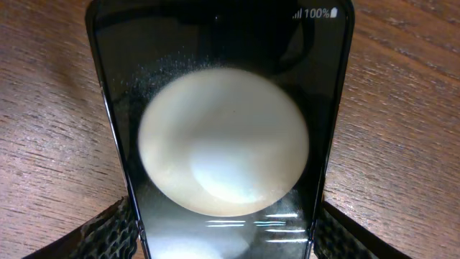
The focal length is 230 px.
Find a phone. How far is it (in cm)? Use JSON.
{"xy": [160, 39], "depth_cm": 6.8}
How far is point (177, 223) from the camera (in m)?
0.09
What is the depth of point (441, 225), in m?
0.10
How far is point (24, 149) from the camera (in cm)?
9.2
